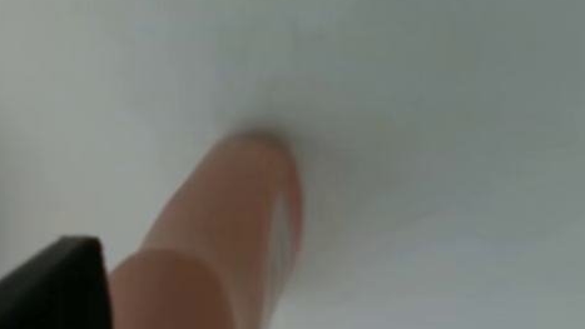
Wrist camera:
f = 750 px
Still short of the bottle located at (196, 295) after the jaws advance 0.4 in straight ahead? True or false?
True

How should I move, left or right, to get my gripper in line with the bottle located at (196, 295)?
Left

